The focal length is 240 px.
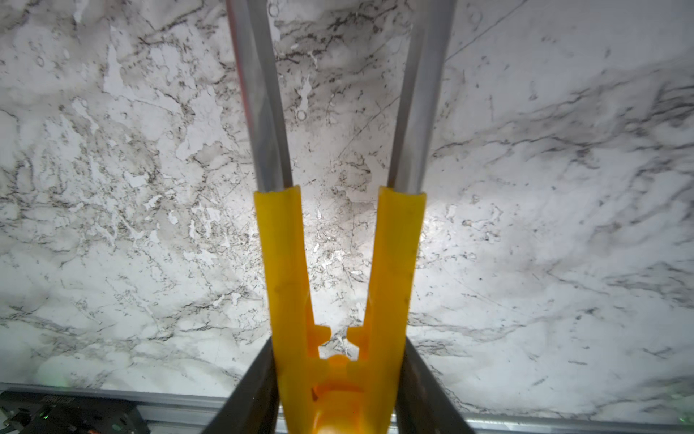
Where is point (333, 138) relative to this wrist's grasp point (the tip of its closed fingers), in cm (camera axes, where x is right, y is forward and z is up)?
(-0.4, 4.2, 8.9)

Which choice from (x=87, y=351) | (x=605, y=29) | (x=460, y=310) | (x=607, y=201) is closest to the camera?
(x=605, y=29)

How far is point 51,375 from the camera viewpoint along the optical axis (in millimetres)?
274

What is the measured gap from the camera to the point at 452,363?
0.598ft

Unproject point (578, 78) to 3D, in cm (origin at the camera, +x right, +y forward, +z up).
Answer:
(11.1, 11.2, 5.7)

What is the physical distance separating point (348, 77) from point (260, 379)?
0.126 metres

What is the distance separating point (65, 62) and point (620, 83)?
29.5 cm

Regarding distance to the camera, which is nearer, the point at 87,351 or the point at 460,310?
the point at 460,310

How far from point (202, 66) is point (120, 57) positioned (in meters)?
0.050

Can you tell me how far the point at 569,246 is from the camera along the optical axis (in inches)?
5.48

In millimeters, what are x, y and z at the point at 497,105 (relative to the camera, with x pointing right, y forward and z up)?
(79, 120, 49)

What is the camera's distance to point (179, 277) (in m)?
0.192

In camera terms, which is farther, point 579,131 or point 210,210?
point 210,210

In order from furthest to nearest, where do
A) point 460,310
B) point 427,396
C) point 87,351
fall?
point 87,351 > point 460,310 > point 427,396

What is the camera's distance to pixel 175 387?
0.809 feet

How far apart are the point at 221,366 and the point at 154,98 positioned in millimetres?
212

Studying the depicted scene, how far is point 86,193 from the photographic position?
0.581 feet

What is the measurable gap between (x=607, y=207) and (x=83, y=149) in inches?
12.61

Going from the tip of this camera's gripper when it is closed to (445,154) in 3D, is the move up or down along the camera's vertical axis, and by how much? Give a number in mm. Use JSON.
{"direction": "up", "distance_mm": 79}

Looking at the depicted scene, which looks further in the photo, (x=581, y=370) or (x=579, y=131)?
(x=581, y=370)

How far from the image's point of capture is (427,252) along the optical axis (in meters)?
0.153

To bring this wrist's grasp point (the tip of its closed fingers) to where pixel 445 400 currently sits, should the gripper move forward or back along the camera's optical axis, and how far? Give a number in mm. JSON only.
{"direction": "back", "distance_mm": 33}

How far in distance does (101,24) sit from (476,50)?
7.83 inches

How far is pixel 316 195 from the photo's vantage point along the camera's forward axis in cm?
15.1

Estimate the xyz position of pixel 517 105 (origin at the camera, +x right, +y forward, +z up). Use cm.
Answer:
(8.8, 11.9, 4.8)

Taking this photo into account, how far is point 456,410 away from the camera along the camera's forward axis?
0.197 feet

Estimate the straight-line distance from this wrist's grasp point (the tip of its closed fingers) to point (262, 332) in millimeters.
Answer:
130
